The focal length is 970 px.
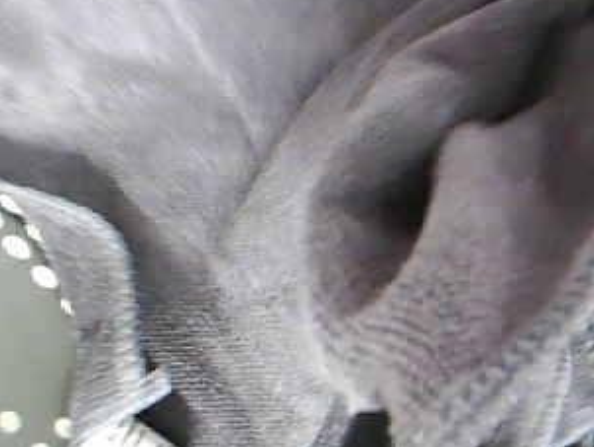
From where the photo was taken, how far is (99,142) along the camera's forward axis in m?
0.259

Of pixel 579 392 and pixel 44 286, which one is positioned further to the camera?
pixel 44 286

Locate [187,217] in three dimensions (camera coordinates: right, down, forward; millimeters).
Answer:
(-28, -2, 257)

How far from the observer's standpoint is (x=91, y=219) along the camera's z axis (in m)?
0.245

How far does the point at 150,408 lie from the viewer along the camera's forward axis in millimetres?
243

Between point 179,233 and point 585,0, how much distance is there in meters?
0.117

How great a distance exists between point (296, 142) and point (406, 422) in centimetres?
14.2

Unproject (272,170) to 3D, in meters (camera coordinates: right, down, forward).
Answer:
(-0.006, -0.013, 0.248)

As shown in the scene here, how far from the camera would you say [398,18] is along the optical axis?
0.231 m

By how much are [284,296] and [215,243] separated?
0.084ft

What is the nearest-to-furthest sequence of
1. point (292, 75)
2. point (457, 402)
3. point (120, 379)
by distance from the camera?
point (457, 402), point (120, 379), point (292, 75)

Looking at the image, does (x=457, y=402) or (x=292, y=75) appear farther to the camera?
(x=292, y=75)

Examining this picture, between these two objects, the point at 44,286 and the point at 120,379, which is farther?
the point at 44,286

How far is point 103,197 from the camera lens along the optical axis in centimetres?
25.8

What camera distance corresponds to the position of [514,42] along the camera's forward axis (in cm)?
20.9

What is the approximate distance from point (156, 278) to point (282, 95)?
5.8 cm

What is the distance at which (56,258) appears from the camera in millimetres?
259

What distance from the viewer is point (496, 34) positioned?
8.21 inches

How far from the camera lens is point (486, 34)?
0.682 feet

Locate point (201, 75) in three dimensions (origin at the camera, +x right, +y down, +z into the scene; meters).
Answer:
(-0.024, -0.038, 0.256)

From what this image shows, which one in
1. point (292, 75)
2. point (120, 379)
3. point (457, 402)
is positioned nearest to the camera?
point (457, 402)

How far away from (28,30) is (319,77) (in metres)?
0.072

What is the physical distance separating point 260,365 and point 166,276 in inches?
1.35
